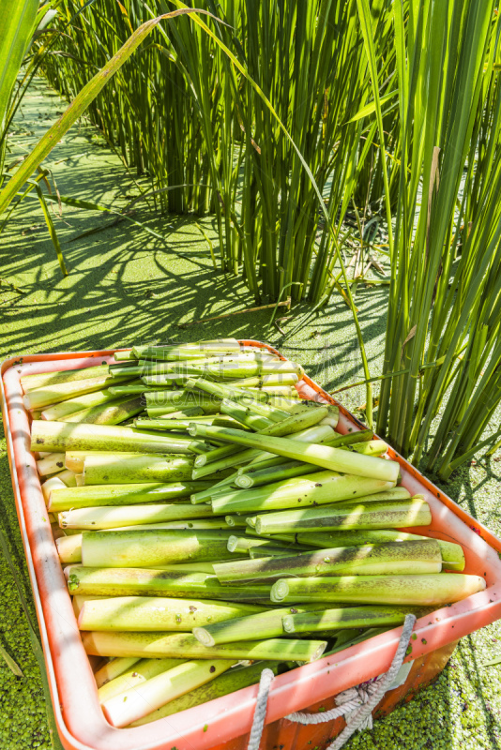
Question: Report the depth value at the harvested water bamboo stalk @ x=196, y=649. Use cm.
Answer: Roughly 77.1 centimetres from the viewpoint.

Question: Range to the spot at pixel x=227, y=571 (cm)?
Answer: It's 83.8 centimetres away.

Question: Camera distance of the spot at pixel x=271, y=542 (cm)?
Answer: I'd estimate 89.7 centimetres.

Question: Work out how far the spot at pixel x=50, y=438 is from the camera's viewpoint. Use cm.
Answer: Depth: 102.4 centimetres.

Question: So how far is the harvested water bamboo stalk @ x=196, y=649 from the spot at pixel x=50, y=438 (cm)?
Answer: approx 44.8 centimetres

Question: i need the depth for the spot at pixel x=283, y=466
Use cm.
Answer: The spot at pixel x=283, y=466 sits about 96.5 centimetres away.

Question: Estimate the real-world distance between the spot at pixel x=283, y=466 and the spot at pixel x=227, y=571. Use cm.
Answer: My estimate is 20.0 centimetres.

